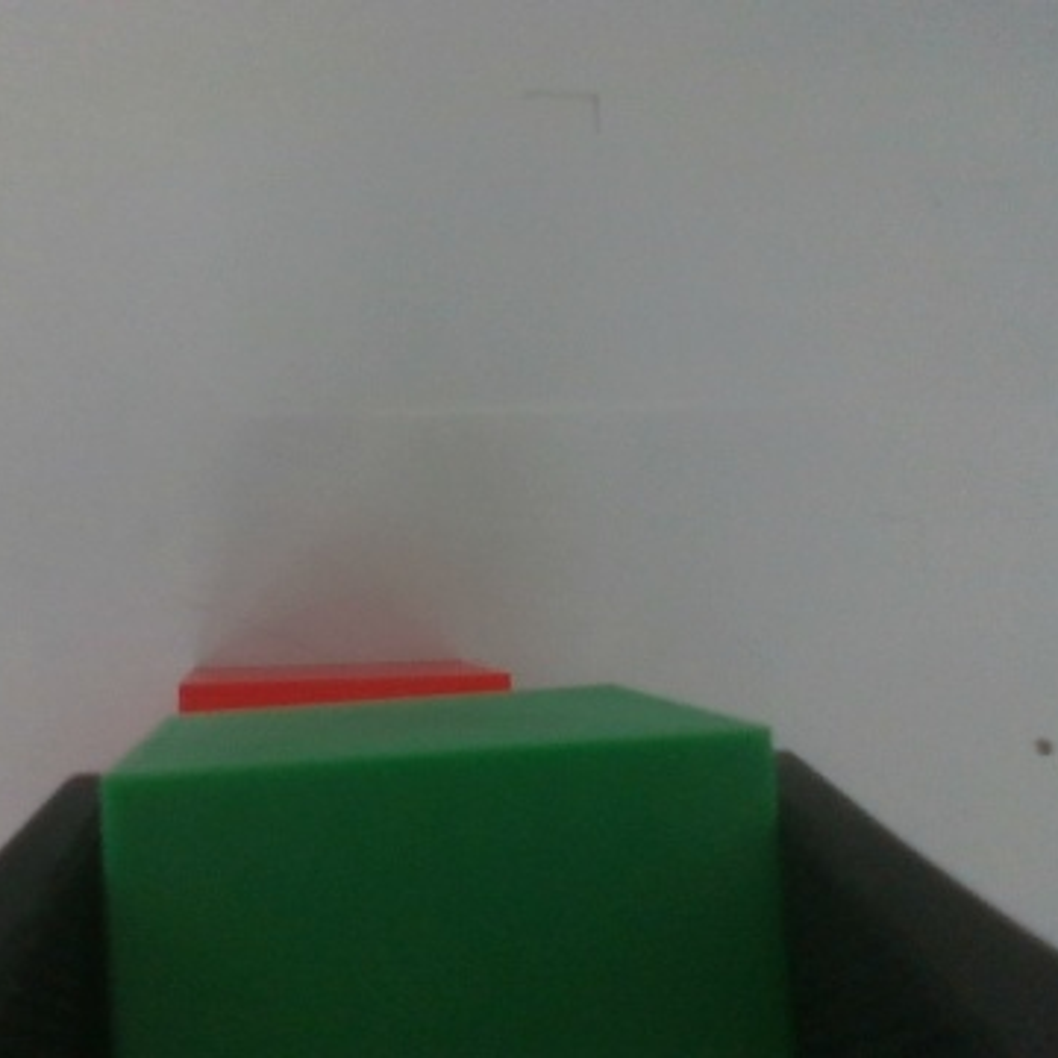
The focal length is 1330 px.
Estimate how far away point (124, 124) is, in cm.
24.4
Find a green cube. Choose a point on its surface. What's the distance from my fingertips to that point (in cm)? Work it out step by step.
Where the fingertips would meet: at (451, 876), depth: about 11.9 cm
Green cube: at (445, 877), depth: about 9.8 cm
Forward = object depth - fingertip depth = 9.8 - 11.9 = -2.1 cm
Right of the fingertips: about -0.1 cm
Down from the fingertips: about -0.6 cm
Total distance = sqrt(forward^2 + right^2 + down^2) = sqrt((-2.1)^2 + (-0.1)^2 + (-0.6)^2) = 2.2 cm
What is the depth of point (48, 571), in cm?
23.6
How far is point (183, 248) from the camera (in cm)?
24.4
